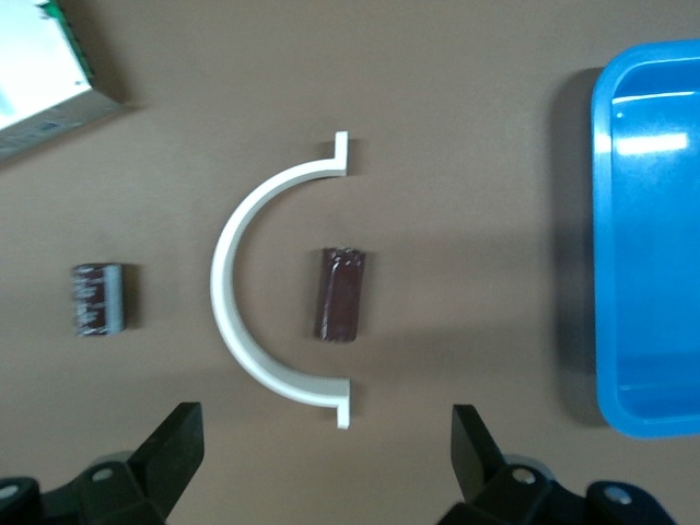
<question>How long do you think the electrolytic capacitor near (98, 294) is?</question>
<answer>approx. 4.7 cm</answer>
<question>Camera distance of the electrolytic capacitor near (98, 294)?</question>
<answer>approx. 27.5 cm</answer>
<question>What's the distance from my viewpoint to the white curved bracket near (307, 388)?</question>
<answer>approx. 29.5 cm</answer>
